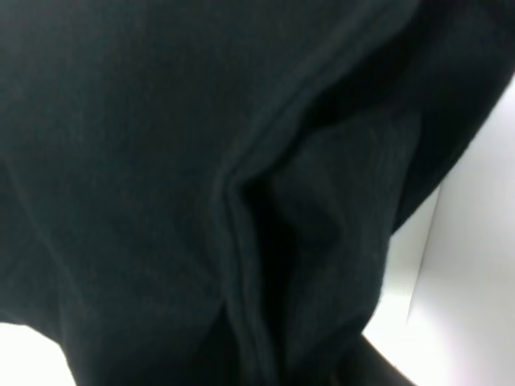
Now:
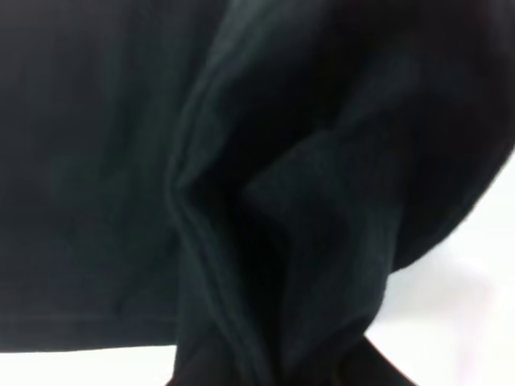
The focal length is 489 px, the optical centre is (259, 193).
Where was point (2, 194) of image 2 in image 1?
out of view
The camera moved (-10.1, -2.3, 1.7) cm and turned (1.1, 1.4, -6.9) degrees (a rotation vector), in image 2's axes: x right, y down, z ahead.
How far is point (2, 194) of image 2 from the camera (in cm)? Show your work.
Same point in image 1: out of view, so can't triangulate
Depth by eye ~ 20.5 cm
